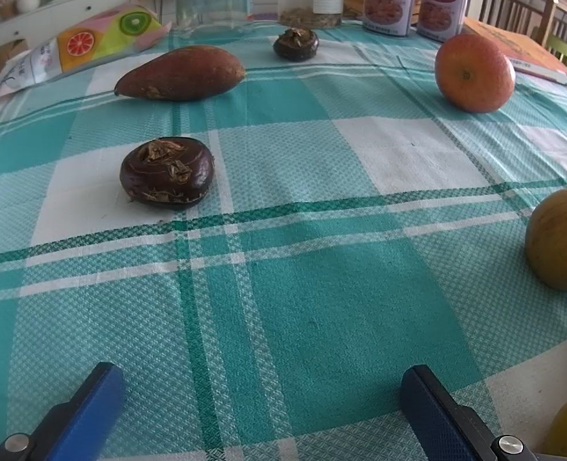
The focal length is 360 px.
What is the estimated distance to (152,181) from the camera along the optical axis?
15.0 cm

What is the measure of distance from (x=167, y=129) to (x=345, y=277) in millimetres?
147

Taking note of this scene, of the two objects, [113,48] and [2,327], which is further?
[113,48]

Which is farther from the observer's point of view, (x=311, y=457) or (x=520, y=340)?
(x=520, y=340)

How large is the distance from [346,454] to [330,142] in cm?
16.4

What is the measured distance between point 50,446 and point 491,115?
1.133 ft

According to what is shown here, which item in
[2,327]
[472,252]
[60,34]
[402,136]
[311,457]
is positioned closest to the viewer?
[311,457]

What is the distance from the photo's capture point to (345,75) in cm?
28.0

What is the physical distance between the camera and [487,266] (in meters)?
0.147

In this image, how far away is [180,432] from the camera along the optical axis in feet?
0.311

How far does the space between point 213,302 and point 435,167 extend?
0.148 m

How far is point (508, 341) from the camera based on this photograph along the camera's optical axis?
120 millimetres

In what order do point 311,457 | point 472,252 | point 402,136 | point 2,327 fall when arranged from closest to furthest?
point 311,457 → point 2,327 → point 472,252 → point 402,136

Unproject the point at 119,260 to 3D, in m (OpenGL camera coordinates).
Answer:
(-0.069, -0.012, -0.140)

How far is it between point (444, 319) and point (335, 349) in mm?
47

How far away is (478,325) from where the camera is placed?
0.412 ft

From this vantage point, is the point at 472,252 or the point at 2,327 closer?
the point at 2,327

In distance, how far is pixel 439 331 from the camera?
12.3 centimetres

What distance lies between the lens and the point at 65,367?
105 millimetres

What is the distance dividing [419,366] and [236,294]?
0.231 feet

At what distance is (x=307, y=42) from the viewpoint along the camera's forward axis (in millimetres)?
287

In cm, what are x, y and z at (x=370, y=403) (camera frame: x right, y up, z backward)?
(2.9, -5.5, -10.5)

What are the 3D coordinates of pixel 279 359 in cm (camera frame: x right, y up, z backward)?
(-0.1, -4.3, -11.5)
